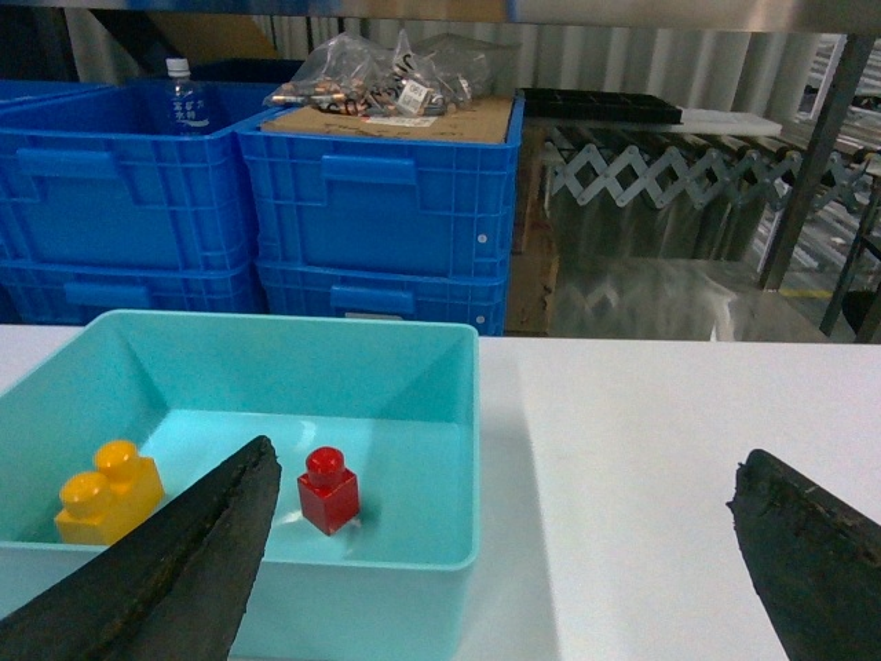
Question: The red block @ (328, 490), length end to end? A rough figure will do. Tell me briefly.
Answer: Around 6 cm, longest side.

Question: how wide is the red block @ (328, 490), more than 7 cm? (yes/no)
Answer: no

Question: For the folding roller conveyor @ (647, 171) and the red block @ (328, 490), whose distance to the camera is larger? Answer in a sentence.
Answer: I think the folding roller conveyor.

